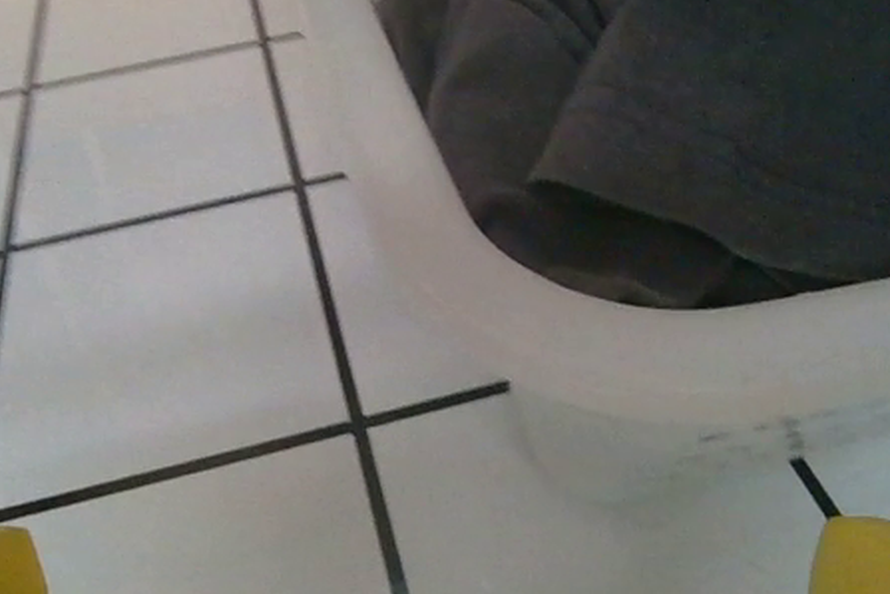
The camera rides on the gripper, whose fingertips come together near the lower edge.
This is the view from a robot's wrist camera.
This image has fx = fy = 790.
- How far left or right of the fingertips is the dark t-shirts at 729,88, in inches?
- 2.5 inches to the right.
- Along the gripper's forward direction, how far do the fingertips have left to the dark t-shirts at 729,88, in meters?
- 0.094 meters.
